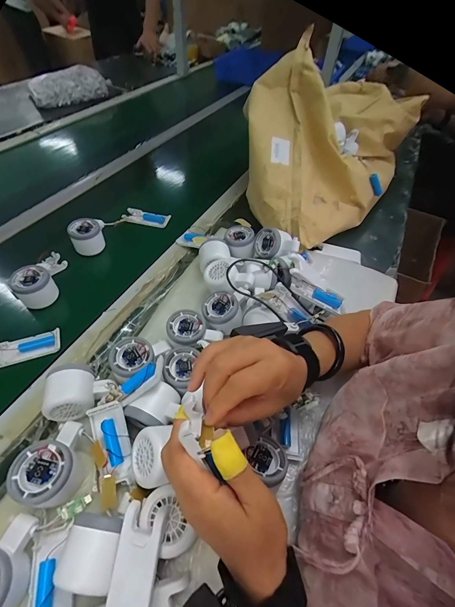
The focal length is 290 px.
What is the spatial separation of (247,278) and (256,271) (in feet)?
0.099

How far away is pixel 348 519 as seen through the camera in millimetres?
252

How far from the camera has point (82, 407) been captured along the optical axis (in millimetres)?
367

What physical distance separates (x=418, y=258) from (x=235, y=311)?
1.128m

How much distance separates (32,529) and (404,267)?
1397 mm

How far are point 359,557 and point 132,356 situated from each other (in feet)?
1.028

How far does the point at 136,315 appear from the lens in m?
0.495

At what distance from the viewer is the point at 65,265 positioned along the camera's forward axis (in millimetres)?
554

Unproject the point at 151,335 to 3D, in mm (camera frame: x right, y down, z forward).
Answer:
(-121, 51, 463)

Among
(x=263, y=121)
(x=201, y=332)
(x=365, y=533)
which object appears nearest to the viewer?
(x=365, y=533)

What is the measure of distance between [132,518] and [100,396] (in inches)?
6.20

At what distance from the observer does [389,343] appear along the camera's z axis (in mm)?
341

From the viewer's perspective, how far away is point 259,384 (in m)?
0.238

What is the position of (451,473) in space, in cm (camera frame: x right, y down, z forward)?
(15.4, 11.7, 20.0)

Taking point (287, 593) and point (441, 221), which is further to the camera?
point (441, 221)

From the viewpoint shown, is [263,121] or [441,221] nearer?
[263,121]

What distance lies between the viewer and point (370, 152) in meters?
0.831

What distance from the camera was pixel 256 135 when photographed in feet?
1.900

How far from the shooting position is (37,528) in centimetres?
28.6

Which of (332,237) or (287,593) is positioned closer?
(287,593)

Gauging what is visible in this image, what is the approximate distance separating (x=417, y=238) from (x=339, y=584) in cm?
122.9

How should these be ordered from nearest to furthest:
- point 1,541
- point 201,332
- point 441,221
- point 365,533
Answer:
1. point 365,533
2. point 1,541
3. point 201,332
4. point 441,221

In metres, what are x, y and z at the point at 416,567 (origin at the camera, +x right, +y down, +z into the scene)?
(0.124, 0.173, 0.190)
